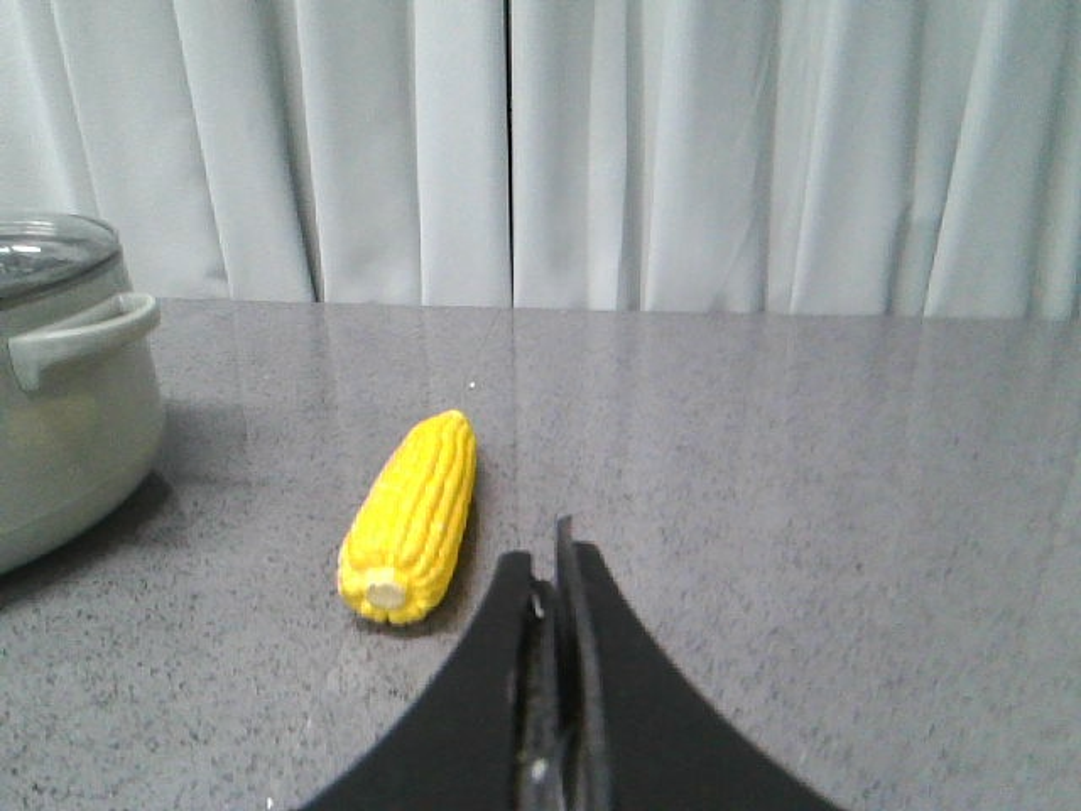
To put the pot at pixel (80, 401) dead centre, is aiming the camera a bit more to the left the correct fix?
Yes.
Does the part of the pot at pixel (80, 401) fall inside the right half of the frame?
No.
